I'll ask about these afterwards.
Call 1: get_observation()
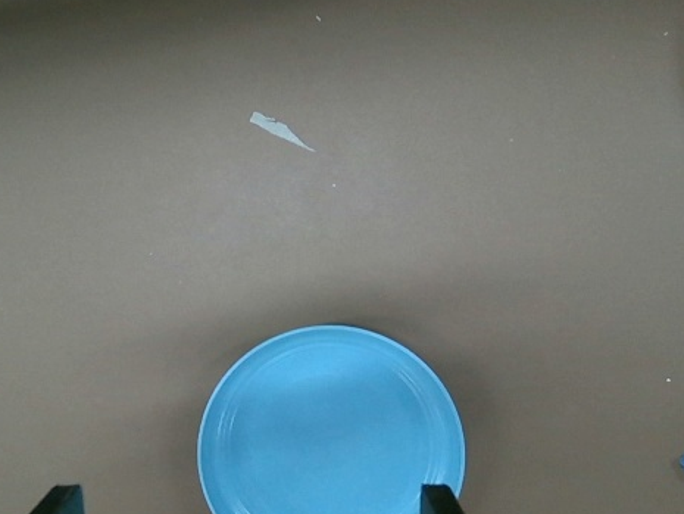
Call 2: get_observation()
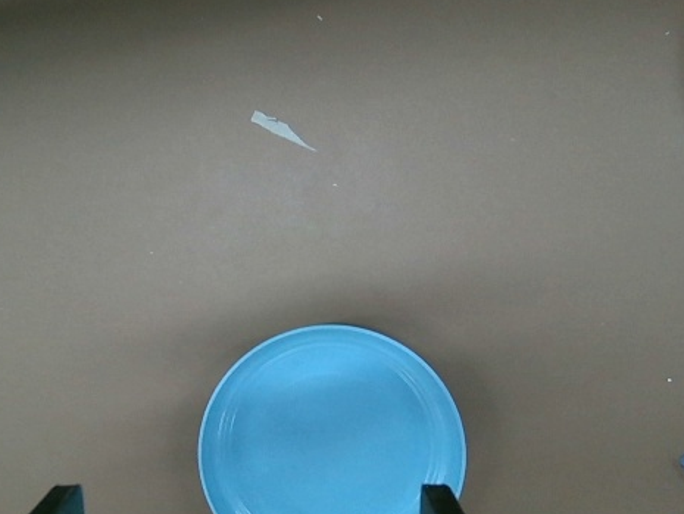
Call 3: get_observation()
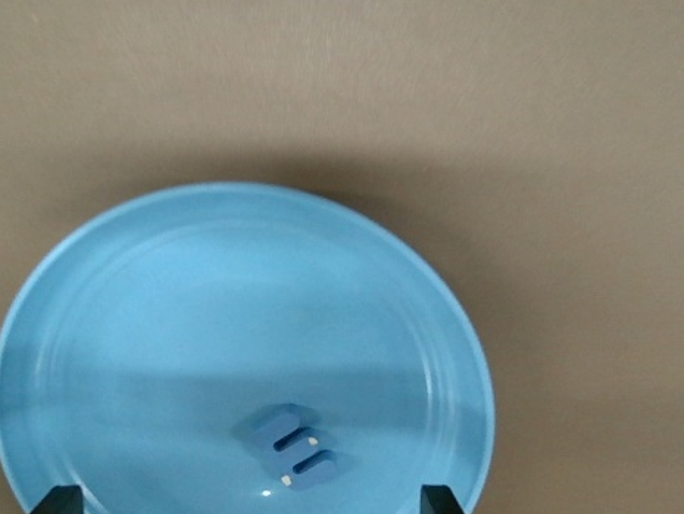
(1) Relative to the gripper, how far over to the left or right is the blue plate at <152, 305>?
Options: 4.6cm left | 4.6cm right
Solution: 4.6cm left
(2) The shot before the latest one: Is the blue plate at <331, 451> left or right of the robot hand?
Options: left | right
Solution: right
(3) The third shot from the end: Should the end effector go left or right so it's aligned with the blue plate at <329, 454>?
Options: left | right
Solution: right
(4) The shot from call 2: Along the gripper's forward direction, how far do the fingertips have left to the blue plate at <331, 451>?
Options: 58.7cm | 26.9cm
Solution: 26.9cm
